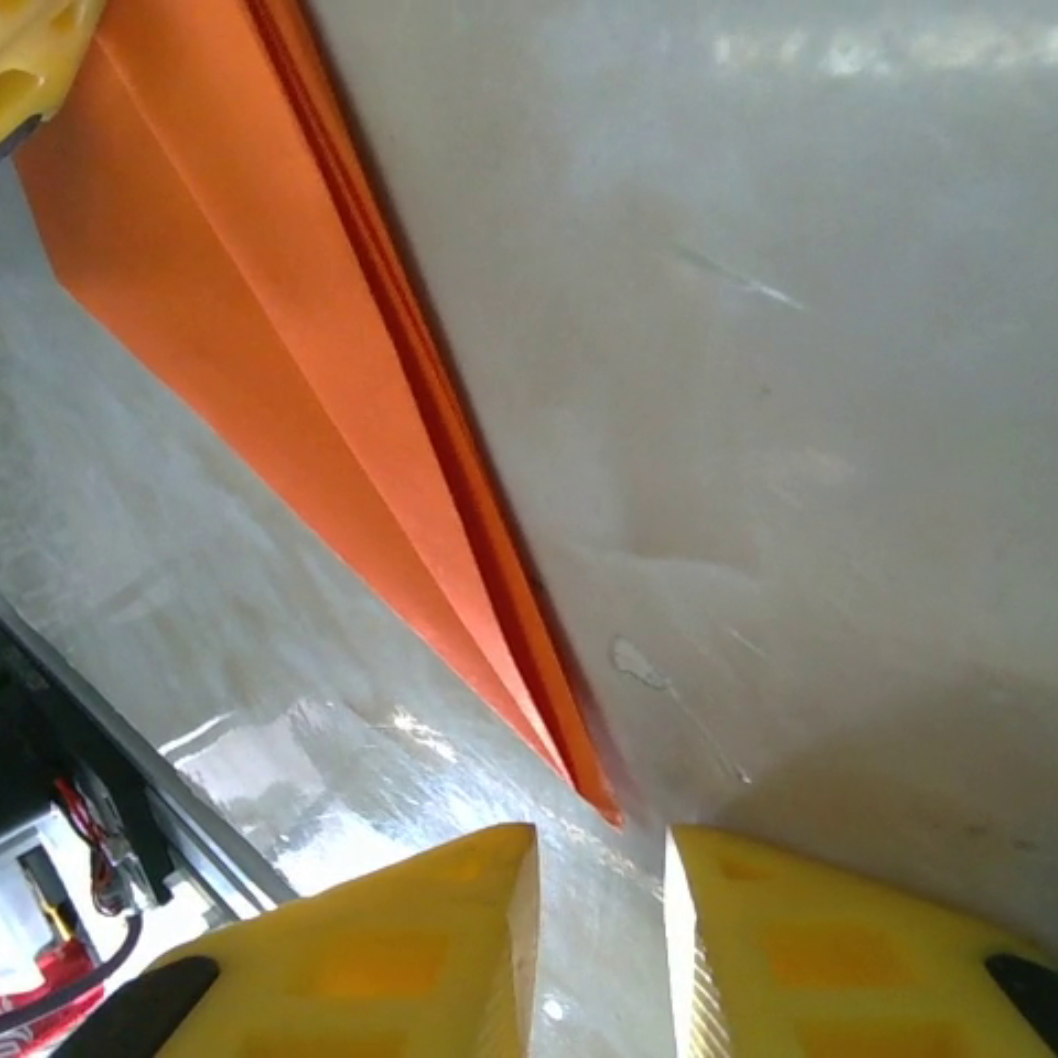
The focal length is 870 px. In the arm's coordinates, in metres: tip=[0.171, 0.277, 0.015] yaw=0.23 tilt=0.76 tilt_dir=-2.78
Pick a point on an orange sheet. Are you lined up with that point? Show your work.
Orange sheet: pixel (208, 214)
Going straight down, the gripper lands at: (644, 829)
Error right in the image ≈ -0.071 m
Error up in the image ≈ 0.058 m
Image right, in the arm's axes = (cos(yaw), sin(yaw)) = (cos(0.23), sin(0.23)) = (0.974, 0.228)
Image up, in the arm's axes = (-sin(yaw), cos(yaw)) = (-0.228, 0.974)
Move = error right × image right + error up × image up = -0.071 × (0.974, 0.228) + 0.058 × (-0.228, 0.974) = (-0.082, 0.040) m
Goal = tip + move = (0.171, 0.277) + (-0.082, 0.040) = (0.089, 0.317) m
Distance to move = √((-0.082)² + 0.040²) = 0.091 m
Lined up (within 0.02 m)? 0.091 ≥ 0.02, so no
